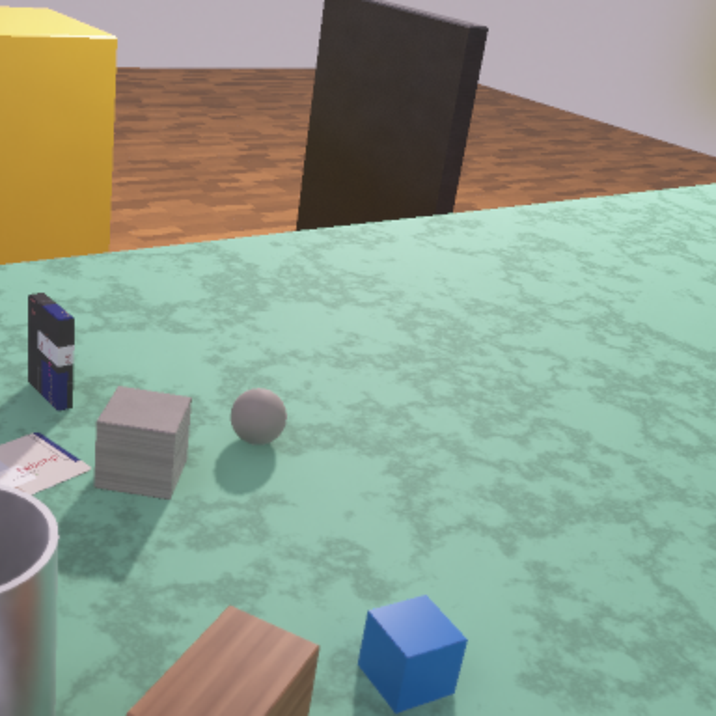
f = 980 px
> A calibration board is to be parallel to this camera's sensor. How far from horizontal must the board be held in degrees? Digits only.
65
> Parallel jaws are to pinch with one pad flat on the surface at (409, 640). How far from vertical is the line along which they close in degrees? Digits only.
1
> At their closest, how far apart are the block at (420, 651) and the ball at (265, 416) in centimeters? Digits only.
18.1
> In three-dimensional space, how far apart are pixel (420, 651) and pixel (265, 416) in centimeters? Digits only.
21.7
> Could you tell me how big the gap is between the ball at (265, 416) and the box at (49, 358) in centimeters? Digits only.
10.4
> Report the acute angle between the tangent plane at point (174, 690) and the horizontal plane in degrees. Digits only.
0
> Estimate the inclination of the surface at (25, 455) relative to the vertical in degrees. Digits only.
90
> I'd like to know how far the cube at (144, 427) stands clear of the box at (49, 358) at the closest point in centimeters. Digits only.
5.7
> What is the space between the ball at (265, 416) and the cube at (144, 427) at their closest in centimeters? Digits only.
3.4
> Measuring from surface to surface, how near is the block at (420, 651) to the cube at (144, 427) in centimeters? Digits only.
15.6
